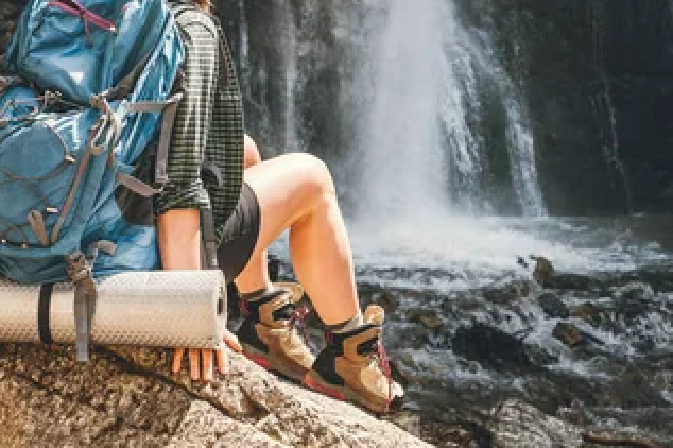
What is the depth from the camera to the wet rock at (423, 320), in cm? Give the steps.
Opposite edges: (409, 311), (442, 325)
True size across the line of sight: about 33.3 cm
Size in the image = sqrt((442 - 409)^2 + (325 - 311)^2) = 36 px
Focal length: about 1080 px
Distance from the camera = focal length * true size / size in the image = 1080 * 33.3 / 36 = 999.0 cm
